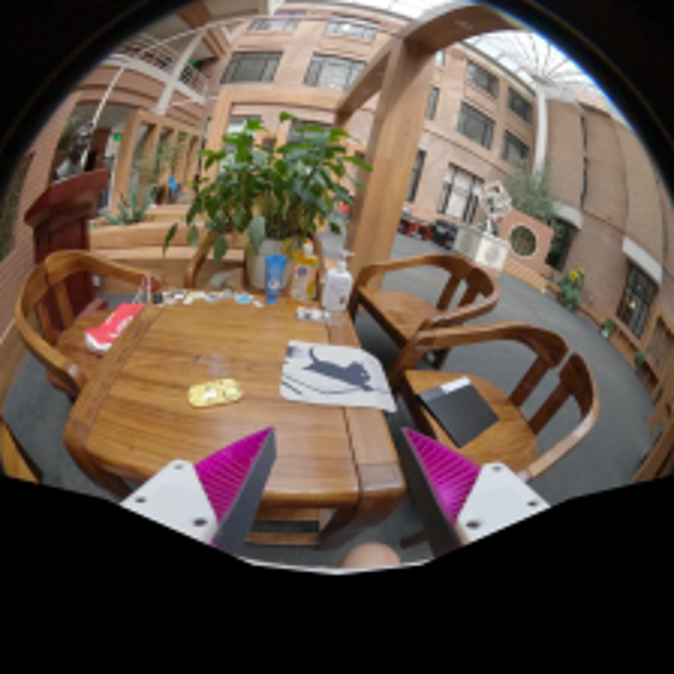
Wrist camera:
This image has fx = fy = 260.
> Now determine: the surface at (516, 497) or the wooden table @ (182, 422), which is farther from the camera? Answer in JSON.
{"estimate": "wooden table @ (182, 422)"}
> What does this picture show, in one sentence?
The picture shows a gripper in front of a wooden table with assorted small items on it, set within a spacious atrium.
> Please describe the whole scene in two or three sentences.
A wooden table surrounded by curved-back wooden chairs stands in a large indoor atrium with a glazed roof and brick-coloured walls. On the table are a pale mat with a dark cat design, a yellow object, a blue cup and some bottles, with a leafy plant in a pot at the far end. Two gripper fingers with magenta inner surfaces reach in from the bottom of the view.
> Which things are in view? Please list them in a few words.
Table, chairs, plants, bottles, blue cup, cat-patterned mat, yellow object, black flat item, red item, gripper fingers.
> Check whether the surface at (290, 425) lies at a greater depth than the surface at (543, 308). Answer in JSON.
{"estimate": false}
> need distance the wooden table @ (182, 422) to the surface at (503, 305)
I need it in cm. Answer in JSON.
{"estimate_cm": 423.4}
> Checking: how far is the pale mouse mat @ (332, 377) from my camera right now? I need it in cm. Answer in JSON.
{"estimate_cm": 59.1}
